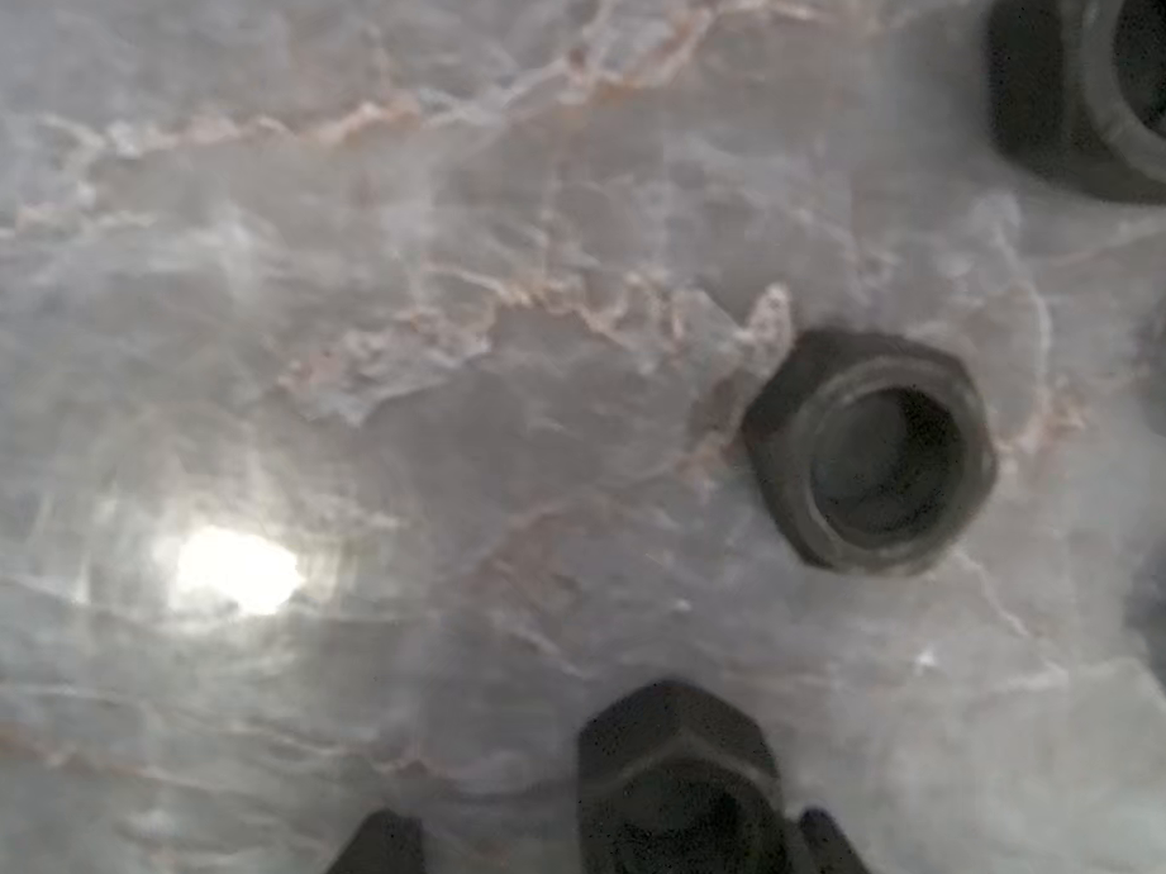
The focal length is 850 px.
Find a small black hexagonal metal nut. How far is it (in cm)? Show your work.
Position in the image: (679, 801)
Edge pixels: (577, 807), (780, 807)
Size in pixels = 780 − 577 = 203 px
Actual size ≈ 2.1 cm
Depth = focal length × actual size ÷ size in pixels = 850 × 2.1 ÷ 203 = 8.8 cm
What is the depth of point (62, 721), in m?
0.089
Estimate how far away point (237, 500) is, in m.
0.086
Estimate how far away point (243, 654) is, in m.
0.089
